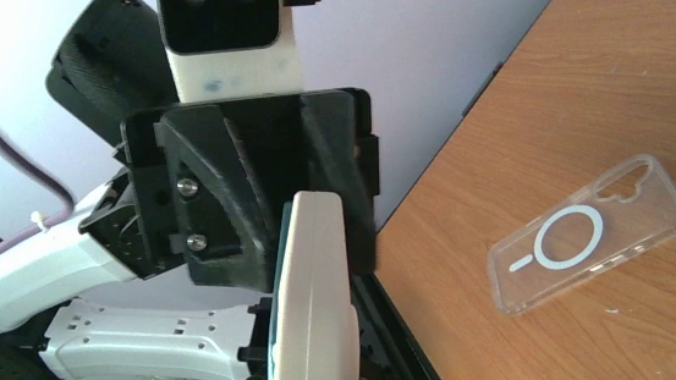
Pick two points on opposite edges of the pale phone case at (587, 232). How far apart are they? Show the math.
Actual size: about 14.8 cm
Opposite edges: (493, 287), (673, 184)
Apparent size = sqrt((673 - 493)^2 + (287 - 184)^2) = 207 px
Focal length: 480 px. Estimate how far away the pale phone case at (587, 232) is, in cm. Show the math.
Depth = focal length * actual size / apparent size = 480 * 14.8 / 207 = 34.3 cm
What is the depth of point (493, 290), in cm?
40.9
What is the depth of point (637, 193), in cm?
33.4
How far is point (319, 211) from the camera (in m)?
0.099
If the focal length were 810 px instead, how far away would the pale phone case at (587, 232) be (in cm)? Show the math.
Depth = focal length * actual size / apparent size = 810 * 14.8 / 207 = 57.9 cm
